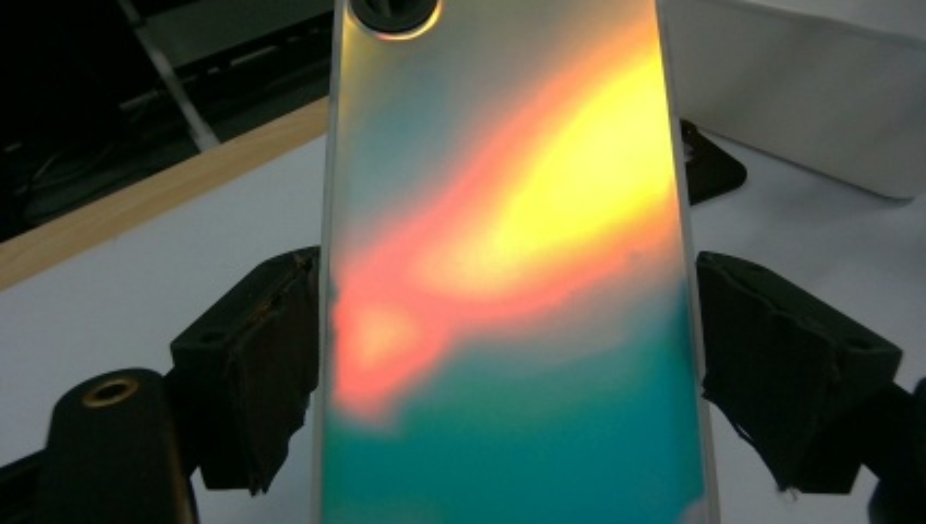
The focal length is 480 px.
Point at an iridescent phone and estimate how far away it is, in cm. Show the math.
Pixel: (509, 378)
Opposite edges: (326, 261), (689, 261)
Apparent size = 689 - 326 = 363 px
Physical size ≈ 6.4 cm
Depth = focal length × physical size / apparent size = 480 × 6.4 / 363 = 8.5 cm
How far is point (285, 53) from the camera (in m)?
1.990
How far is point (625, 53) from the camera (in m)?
0.088
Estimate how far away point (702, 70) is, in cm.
32.3
